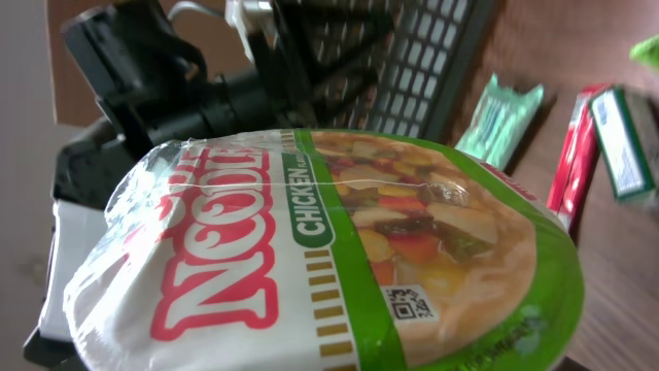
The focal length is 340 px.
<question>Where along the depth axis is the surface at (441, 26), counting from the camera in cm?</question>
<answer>Depth: 45.3 cm.</answer>
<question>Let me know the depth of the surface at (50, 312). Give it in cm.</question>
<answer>I'd estimate 31.9 cm.</answer>
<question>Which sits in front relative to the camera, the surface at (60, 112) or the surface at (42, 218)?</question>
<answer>That would be the surface at (60, 112).</answer>
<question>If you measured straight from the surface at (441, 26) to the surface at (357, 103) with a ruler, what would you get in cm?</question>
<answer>That's roughly 15.4 cm.</answer>
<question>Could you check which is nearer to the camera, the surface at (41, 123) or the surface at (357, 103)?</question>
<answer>The surface at (357, 103) is nearer.</answer>
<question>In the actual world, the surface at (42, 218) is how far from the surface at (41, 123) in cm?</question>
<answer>Best guess: 76.2 cm.</answer>
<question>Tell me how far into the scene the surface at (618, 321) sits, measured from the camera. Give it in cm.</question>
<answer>It's about 26.1 cm away.</answer>
